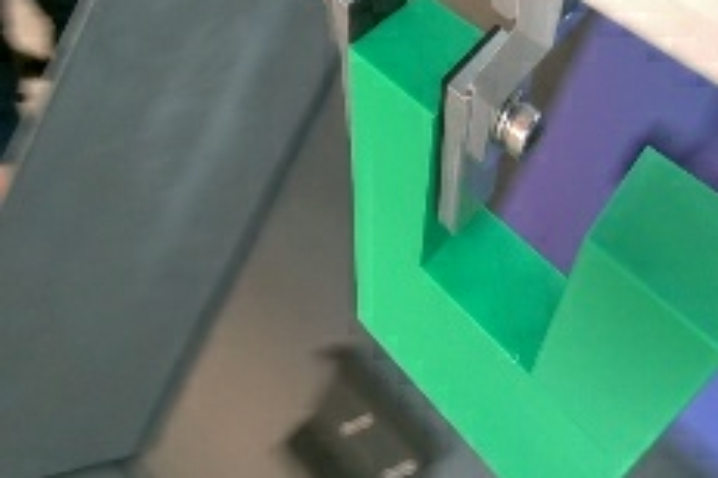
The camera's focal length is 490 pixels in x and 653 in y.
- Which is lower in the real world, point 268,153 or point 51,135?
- Point 268,153.
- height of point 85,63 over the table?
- 134 mm.
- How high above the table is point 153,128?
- 85 mm.
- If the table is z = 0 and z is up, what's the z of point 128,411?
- 24 mm.
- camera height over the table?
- 430 mm.
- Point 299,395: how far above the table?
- 0 mm.
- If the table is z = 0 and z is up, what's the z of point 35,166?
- 135 mm.
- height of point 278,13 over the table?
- 49 mm.
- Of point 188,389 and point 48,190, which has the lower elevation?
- Point 188,389.
